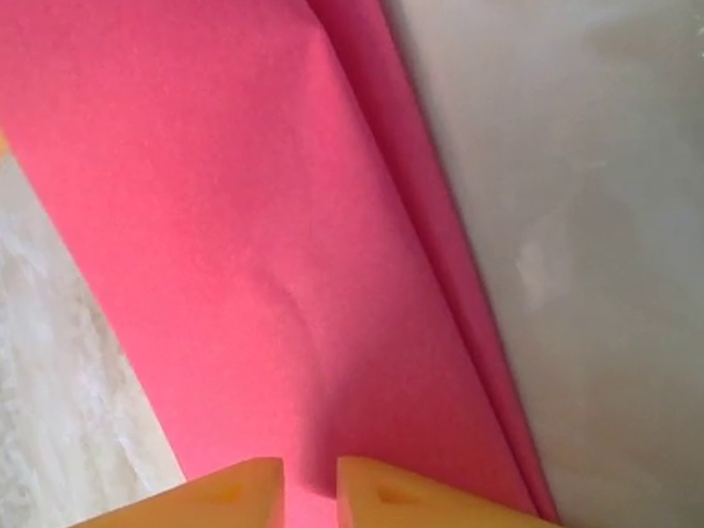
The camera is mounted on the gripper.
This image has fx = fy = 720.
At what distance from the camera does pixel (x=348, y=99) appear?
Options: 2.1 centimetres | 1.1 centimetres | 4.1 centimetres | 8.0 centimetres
8.0 centimetres
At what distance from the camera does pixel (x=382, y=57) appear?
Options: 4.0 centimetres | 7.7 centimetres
7.7 centimetres
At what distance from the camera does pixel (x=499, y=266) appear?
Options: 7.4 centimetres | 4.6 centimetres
7.4 centimetres
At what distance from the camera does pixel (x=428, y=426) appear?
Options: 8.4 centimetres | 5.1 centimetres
8.4 centimetres
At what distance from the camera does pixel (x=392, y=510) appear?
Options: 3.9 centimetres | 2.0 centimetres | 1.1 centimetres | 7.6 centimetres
7.6 centimetres
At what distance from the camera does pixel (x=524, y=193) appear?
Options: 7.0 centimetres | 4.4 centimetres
7.0 centimetres
